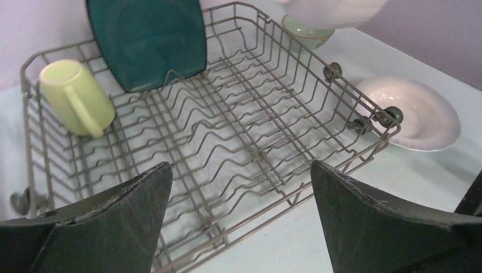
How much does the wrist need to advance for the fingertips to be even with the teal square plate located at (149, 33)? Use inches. It's 12.5 inches.
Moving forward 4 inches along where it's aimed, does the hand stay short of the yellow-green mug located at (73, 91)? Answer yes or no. Yes
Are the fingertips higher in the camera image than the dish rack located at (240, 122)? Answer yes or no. No.
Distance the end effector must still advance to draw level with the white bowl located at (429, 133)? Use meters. Approx. 0.193 meters.
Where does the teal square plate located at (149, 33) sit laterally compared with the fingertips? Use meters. Looks like 0.155 meters left.
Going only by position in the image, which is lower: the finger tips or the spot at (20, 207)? The spot at (20, 207) is lower in the image.
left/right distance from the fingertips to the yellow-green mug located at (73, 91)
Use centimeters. Approximately 24.4 centimeters left.
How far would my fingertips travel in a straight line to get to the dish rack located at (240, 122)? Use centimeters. The fingertips are 29.8 centimeters from the dish rack located at (240, 122).
